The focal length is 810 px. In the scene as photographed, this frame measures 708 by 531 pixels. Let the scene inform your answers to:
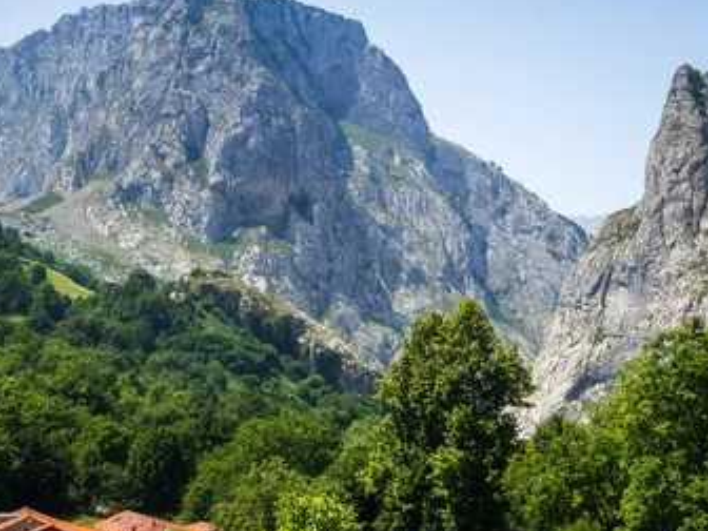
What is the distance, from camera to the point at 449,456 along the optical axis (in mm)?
36704

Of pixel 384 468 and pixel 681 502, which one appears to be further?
pixel 384 468

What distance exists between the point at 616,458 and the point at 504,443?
237 inches

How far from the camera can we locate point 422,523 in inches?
1519

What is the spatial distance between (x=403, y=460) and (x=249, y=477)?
2970cm

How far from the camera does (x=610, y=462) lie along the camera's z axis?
40972 mm

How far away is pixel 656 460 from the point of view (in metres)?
36.0

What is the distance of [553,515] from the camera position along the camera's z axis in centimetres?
4050

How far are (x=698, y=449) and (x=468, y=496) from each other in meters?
10.4

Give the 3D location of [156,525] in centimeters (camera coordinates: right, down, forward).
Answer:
(-1772, 2330, 7493)

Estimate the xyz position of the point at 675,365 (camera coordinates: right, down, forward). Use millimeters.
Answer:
(14516, 4482, 37232)

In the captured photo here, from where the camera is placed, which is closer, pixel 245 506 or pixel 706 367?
pixel 706 367

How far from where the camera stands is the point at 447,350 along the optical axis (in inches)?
1574

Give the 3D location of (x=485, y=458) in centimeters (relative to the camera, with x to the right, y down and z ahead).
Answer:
(599, 871, 3771)

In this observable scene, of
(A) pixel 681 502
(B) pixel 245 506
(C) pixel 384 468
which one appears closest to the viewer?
(A) pixel 681 502

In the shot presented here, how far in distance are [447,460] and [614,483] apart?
10331 millimetres

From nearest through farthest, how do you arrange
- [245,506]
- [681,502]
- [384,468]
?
[681,502], [384,468], [245,506]

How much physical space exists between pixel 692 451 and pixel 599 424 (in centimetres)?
985

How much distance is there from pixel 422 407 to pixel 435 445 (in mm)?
1864

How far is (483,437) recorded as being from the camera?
38.2 meters

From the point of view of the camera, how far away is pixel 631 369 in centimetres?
4069

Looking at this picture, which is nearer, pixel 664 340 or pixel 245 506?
pixel 664 340

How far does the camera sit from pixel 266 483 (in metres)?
59.6
